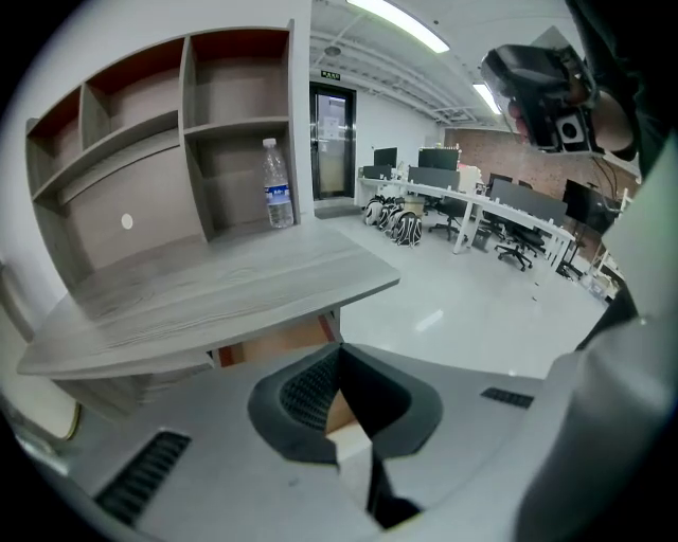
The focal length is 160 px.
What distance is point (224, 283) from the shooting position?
0.705 feet

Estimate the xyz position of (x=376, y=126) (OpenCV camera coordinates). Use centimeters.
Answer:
(86.2, -325.8, 285.9)

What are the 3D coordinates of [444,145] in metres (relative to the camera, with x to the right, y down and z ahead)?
(3.356, -3.942, 3.751)

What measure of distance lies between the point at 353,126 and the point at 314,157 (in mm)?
1120

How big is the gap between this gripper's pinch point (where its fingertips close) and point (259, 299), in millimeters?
140

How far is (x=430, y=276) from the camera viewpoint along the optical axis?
4.957 feet

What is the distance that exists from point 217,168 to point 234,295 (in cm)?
42.6

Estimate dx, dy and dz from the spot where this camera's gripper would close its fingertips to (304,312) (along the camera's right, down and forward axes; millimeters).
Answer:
(-48, -2, 71)

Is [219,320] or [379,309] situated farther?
[379,309]

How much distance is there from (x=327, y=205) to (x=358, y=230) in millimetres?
1232

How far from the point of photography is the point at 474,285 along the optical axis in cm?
137.9

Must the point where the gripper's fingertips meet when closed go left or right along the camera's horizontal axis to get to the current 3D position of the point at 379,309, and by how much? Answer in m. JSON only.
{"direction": "right", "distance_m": 0.307}

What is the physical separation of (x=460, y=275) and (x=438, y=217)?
2607 mm

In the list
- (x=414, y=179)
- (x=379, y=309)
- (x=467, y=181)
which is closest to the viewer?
(x=379, y=309)

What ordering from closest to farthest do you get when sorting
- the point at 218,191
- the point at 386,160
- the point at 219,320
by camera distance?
1. the point at 219,320
2. the point at 218,191
3. the point at 386,160

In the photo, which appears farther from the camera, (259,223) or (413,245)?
(413,245)

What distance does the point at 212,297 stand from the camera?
0.188 m

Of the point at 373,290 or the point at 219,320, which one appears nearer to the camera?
the point at 219,320

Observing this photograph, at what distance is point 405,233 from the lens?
6.619ft

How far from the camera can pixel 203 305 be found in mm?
175

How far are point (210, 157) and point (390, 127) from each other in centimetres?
437.4

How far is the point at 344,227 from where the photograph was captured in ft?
8.845

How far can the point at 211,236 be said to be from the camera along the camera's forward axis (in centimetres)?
36.9

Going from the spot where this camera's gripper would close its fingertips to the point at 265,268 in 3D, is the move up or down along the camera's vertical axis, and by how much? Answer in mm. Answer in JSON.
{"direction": "up", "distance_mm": 55}

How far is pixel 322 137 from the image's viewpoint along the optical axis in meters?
2.663

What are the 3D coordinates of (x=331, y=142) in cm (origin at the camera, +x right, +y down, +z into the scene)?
(-15.8, -262.8, 278.2)

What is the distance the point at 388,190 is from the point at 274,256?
11.278ft
